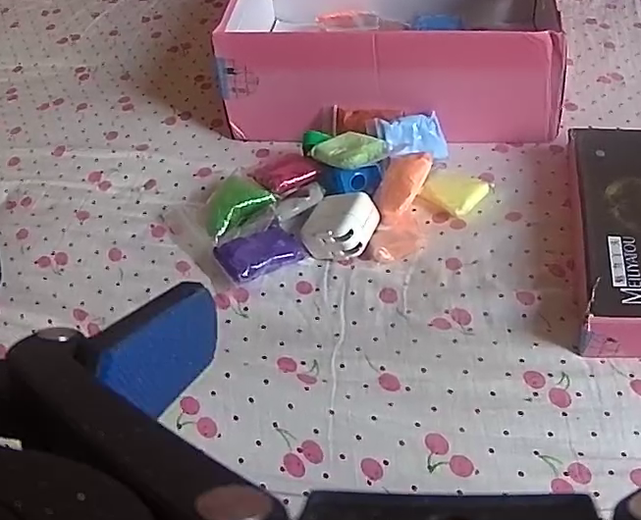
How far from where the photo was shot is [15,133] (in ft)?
2.184

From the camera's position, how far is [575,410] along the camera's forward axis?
0.399 metres

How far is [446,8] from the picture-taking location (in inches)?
28.17

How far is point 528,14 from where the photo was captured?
70.4cm

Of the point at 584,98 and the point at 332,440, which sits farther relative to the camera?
the point at 584,98

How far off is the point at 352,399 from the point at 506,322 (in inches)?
4.38

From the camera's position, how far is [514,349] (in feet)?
1.427

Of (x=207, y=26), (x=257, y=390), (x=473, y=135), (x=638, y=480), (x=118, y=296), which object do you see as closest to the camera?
(x=638, y=480)

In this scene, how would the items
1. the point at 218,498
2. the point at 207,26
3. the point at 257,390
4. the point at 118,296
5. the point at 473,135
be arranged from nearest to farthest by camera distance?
the point at 218,498 < the point at 257,390 < the point at 118,296 < the point at 473,135 < the point at 207,26

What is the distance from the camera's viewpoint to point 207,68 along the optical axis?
0.718 metres

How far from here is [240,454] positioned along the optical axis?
0.414 m

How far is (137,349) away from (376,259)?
40.9 cm

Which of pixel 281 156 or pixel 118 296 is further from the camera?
pixel 281 156

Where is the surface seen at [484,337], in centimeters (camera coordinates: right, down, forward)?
(10.0, 4.9, 44.7)

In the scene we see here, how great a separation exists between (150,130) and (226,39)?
13.8 centimetres

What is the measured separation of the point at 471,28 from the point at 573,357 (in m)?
0.421

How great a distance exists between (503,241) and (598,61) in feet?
0.884

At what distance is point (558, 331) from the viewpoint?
1.444 ft

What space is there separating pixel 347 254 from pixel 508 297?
0.382 feet

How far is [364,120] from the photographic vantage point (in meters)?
0.579

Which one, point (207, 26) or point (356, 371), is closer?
point (356, 371)

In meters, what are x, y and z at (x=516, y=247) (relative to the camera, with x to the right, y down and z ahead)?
(0.137, -0.007, 0.503)

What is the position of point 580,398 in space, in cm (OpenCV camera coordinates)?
(14.7, 8.5, 40.3)
